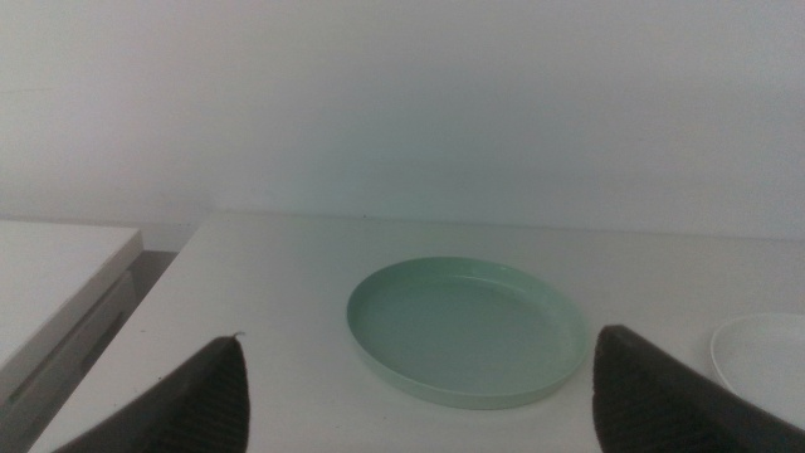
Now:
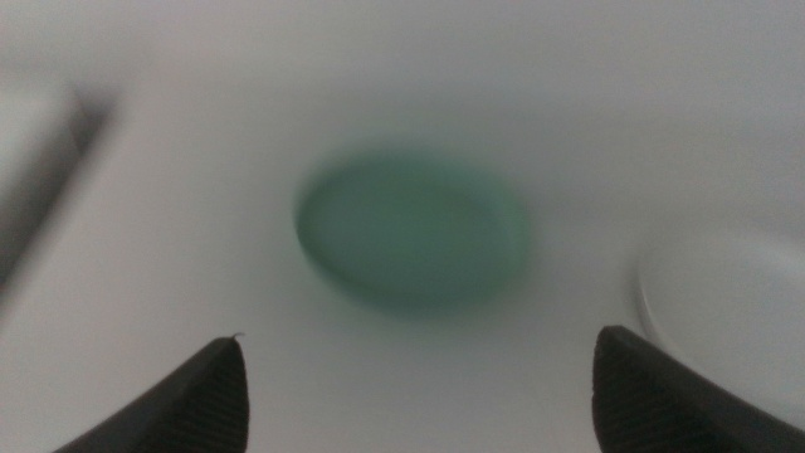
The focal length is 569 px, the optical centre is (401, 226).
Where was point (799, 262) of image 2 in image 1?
out of view
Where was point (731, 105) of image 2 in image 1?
[750, 191]
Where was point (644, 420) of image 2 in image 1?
on the gripper
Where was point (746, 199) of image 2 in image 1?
[787, 275]
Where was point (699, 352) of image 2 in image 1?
[773, 404]
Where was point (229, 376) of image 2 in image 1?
on the gripper
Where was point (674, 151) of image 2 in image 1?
[704, 239]
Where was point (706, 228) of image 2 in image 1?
[752, 299]
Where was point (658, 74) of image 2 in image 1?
[673, 165]
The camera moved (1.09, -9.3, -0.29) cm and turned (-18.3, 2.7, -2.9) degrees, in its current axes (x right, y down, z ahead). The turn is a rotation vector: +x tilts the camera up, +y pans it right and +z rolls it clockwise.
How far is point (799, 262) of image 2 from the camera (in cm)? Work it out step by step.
In image 1: out of view, so can't triangulate
Depth by eye ≈ 52.1 cm
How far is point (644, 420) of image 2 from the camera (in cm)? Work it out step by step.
In image 1: it moves with the camera, so can't triangulate
Depth by eye ≈ 9.8 cm
